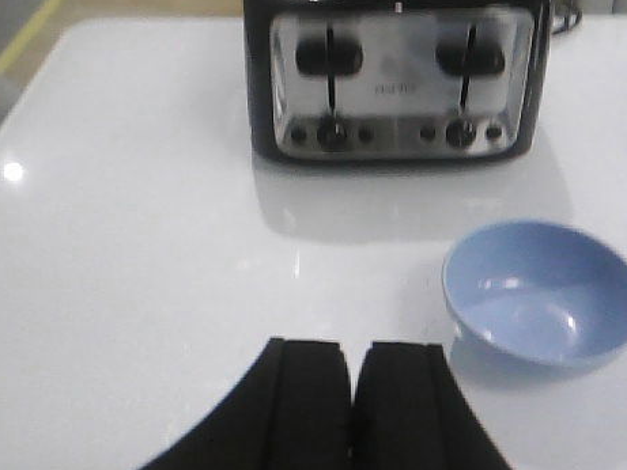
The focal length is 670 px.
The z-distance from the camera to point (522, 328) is 0.483 meters.
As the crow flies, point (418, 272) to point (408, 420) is 0.449 meters.
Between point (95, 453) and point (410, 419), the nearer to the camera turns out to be point (410, 419).
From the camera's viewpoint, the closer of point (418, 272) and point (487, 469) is point (487, 469).
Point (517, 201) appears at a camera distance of 0.595 meters.
